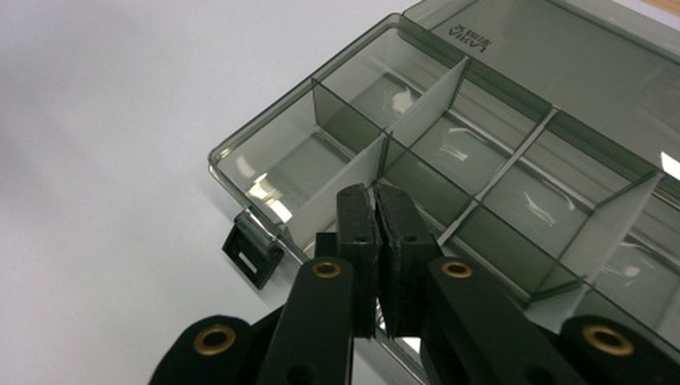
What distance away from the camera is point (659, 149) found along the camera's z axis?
194mm

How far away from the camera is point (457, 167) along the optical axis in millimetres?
192

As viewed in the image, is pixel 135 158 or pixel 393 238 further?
pixel 135 158

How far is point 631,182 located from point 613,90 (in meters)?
0.093

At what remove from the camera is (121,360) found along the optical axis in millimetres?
153

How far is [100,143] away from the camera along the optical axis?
8.07 inches

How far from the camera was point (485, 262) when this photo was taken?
168 millimetres

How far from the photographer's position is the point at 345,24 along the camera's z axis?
0.244 metres

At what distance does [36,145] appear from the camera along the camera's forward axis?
0.673 feet

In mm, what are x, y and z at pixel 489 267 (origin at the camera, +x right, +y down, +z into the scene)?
(73, 36, 167)

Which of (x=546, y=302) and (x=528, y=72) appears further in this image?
(x=528, y=72)

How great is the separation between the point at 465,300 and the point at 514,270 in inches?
4.42

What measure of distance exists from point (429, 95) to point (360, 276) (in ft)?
0.379

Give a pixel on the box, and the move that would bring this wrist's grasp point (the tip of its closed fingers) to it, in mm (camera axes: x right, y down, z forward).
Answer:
(496, 169), offset (77, -19, 79)

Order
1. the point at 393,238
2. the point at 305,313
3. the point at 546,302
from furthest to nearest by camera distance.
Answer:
the point at 546,302 > the point at 393,238 > the point at 305,313

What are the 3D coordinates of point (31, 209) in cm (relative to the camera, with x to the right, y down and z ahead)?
(-16.6, 0.9, 18.7)

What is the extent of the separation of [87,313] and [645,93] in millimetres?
330

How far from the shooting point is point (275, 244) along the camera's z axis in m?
0.144
